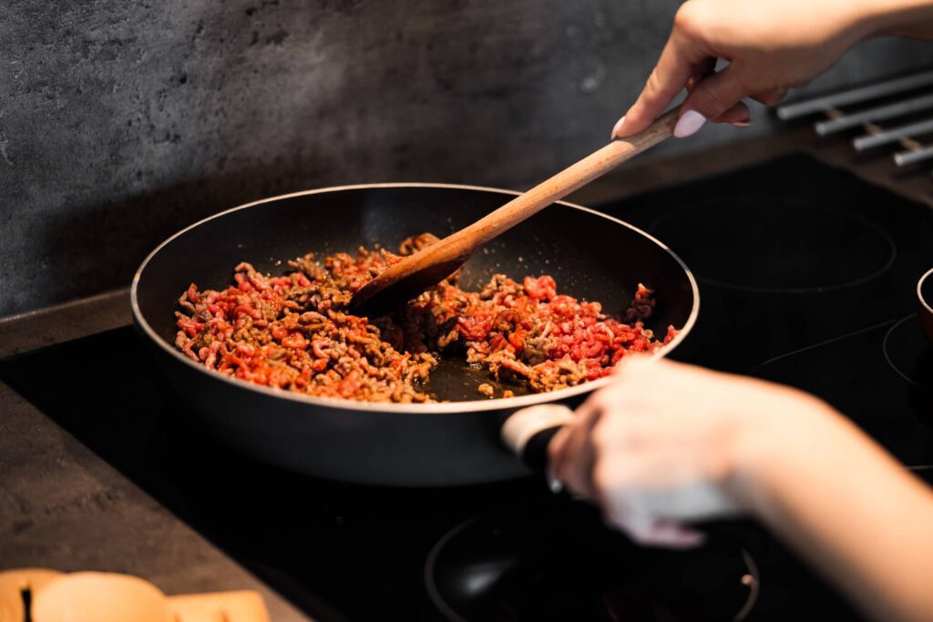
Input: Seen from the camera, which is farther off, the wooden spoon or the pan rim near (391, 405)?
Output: The wooden spoon.
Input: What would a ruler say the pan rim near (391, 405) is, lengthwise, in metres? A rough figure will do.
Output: Approximately 0.24 m.
